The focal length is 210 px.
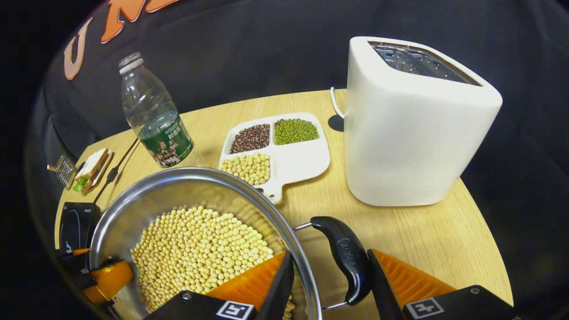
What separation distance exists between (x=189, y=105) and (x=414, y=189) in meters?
0.605

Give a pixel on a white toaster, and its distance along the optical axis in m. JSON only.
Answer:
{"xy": [413, 122], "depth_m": 0.122}

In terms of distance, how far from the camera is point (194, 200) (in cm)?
21.9

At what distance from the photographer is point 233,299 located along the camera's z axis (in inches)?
3.11

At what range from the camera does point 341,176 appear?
0.254 metres

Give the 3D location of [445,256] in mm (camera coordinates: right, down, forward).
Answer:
(160, 116, 142)

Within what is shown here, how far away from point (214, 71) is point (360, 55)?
1.473ft

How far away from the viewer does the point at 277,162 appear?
27.6cm

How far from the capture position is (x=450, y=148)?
126 mm

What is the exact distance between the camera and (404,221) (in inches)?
7.40

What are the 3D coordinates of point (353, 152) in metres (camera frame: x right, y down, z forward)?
(0.065, -0.009, 0.186)

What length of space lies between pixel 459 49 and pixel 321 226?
650 mm

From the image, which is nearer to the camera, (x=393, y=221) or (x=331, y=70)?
(x=393, y=221)

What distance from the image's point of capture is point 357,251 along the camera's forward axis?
0.118m

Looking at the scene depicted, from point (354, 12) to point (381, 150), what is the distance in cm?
44.6

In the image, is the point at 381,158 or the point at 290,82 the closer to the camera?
the point at 381,158

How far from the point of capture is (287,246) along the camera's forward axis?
5.21 inches

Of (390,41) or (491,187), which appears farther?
(491,187)
